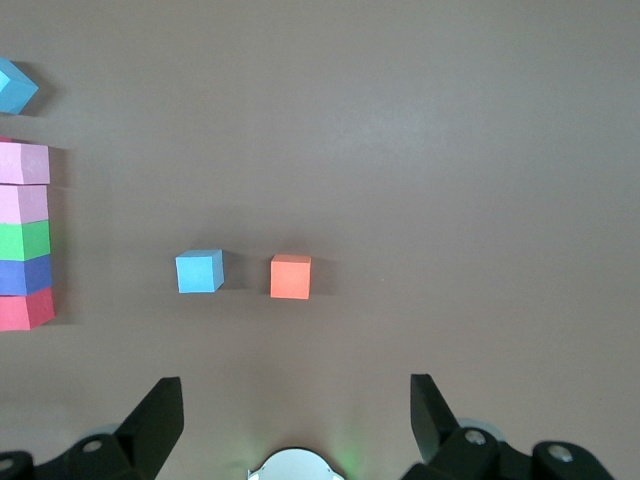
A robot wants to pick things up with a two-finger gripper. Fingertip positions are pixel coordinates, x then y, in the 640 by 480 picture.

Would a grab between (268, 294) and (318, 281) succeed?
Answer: Yes

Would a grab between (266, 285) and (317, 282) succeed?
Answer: Yes

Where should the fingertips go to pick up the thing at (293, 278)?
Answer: [[268, 274], [315, 275]]

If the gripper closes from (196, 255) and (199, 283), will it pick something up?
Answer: No

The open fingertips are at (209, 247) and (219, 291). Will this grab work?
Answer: Yes

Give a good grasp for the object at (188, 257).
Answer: [[196, 244], [206, 294]]

